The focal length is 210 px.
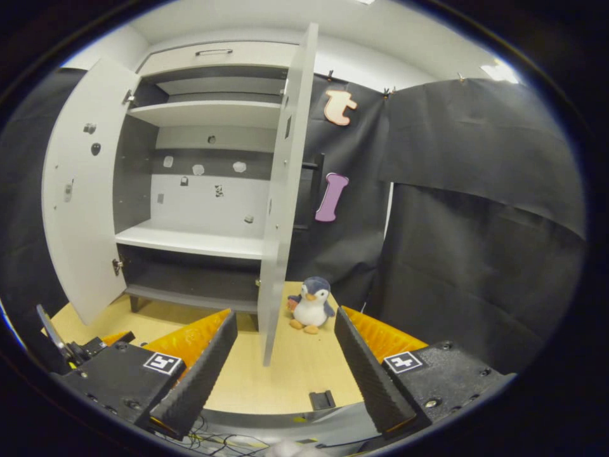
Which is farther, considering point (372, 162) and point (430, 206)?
point (372, 162)

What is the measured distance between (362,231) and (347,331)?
1.064m

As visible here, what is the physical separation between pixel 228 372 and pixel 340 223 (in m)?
0.944

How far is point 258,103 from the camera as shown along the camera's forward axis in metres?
0.436

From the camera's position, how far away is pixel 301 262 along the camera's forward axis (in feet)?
3.694

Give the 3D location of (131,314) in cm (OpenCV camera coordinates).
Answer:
(-61.6, 35.8, 46.9)

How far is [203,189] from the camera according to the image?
67.1cm

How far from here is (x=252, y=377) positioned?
16.02 inches

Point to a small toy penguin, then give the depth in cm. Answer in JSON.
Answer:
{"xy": [311, 306], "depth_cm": 65.4}

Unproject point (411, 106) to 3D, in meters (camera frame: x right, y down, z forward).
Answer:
(0.606, -0.743, 0.792)

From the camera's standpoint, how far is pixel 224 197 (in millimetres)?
699

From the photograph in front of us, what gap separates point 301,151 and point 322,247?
92.6 cm

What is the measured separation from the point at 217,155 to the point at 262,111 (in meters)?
0.275

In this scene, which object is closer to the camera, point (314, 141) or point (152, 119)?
point (152, 119)

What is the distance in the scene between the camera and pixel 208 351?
0.080m

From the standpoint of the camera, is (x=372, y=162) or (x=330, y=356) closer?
(x=330, y=356)

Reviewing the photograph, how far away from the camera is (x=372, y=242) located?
114.9 centimetres

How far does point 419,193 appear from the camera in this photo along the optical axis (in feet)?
2.811
